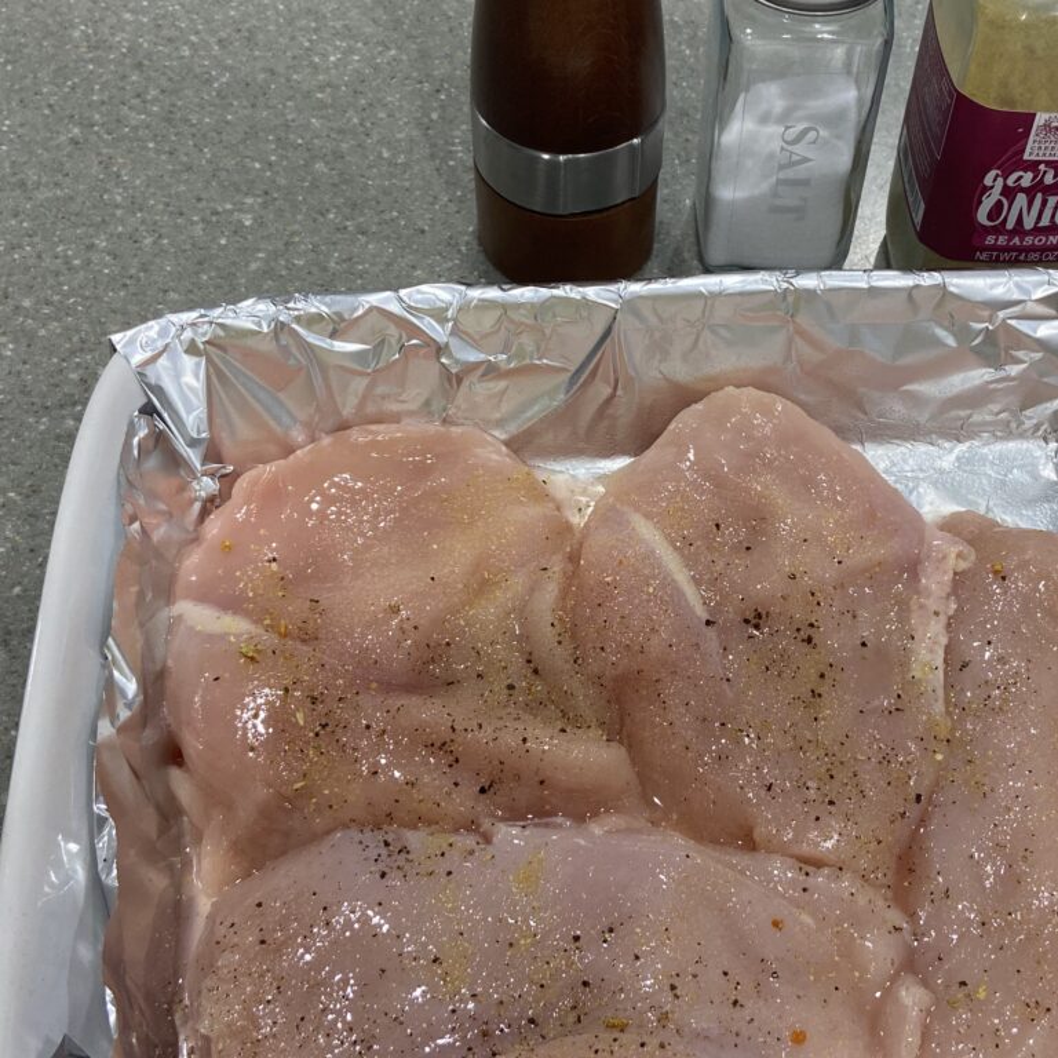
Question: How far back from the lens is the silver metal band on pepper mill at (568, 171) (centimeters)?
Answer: 50.0

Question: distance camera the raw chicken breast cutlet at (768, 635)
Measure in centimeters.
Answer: 46.7

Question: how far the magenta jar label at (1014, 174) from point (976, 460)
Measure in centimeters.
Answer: 9.2

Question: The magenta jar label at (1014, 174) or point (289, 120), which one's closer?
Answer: magenta jar label at (1014, 174)

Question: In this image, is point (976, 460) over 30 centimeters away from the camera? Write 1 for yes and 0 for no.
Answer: 1

